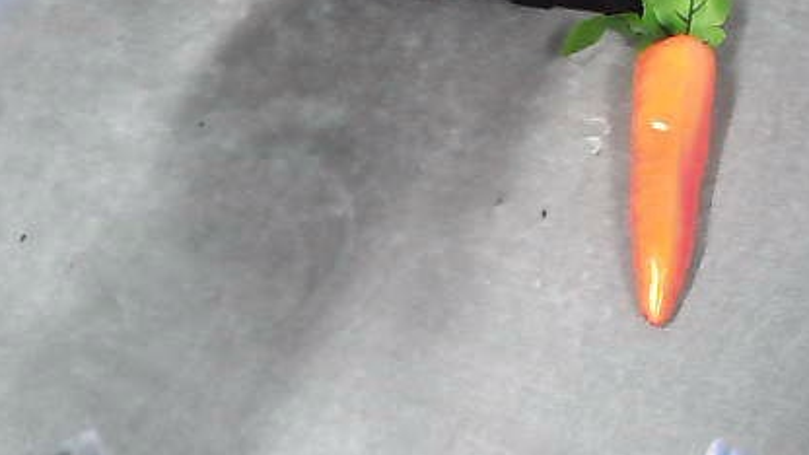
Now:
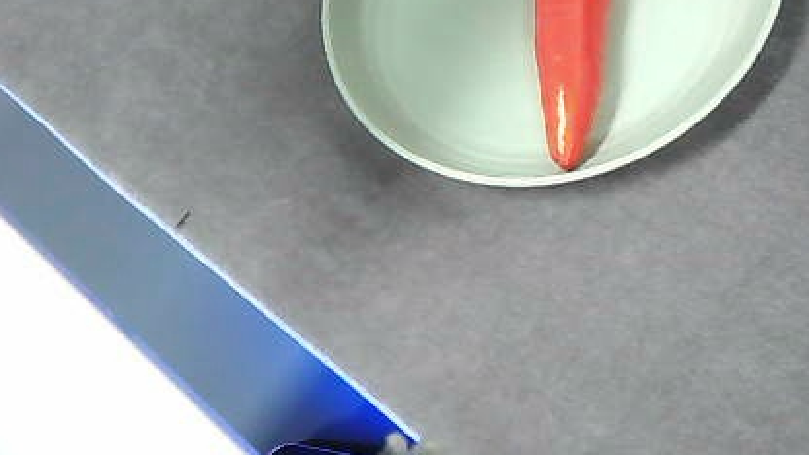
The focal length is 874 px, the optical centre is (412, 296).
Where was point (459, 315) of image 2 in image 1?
out of view
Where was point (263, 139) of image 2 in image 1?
[19, 416]
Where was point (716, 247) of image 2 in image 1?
[422, 421]
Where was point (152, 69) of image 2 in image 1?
out of view
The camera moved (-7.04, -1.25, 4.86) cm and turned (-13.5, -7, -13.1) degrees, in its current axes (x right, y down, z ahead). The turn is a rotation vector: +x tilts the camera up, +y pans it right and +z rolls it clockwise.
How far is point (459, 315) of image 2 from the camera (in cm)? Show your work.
Same point in image 1: out of view, so can't triangulate
Depth ≈ 36.9 cm
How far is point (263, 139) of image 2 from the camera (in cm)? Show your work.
Same point in image 1: (19, 416)
Lens distortion: small
Without the rotation = (19, 416) rotated by (13.5, 7, 13.1) degrees = (146, 133)
Parallax in x = 146 − 263 = -117 px
Pixels from centre = 146 − 412 = -266 px
Depth = (focal length × move right − pixels from centre × move ahead) ÷ parallax = (874 × (-7.04) − (-266) × 4.86) ÷ (-117) = (-6152.96 − (-1292.76)) ÷ (-117) = -4860.2 ÷ (-117) = 41.5 cm
